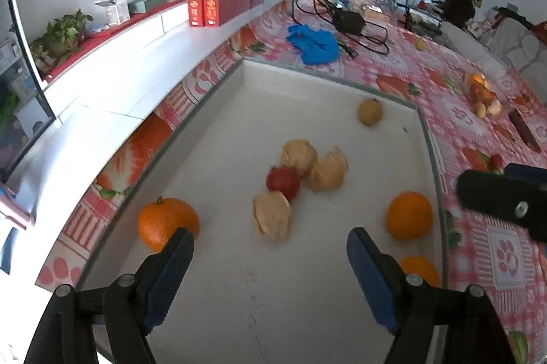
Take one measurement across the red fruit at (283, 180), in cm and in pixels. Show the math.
Physical size ≈ 2.5 cm
Edge pixels: (268, 173), (300, 189)
Size in pixels = √((300 − 268)² + (189 − 173)²) = 36 px
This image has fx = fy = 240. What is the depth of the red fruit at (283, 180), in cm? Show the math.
Distance from the camera = focal length × physical size / size in pixels = 240 × 2.5 / 36 = 16.7 cm
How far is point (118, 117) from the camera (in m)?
1.06
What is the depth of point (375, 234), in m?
0.16
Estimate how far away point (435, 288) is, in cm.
6.2
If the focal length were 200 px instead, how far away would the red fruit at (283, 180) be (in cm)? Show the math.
Distance from the camera = focal length × physical size / size in pixels = 200 × 2.5 / 36 = 13.9 cm
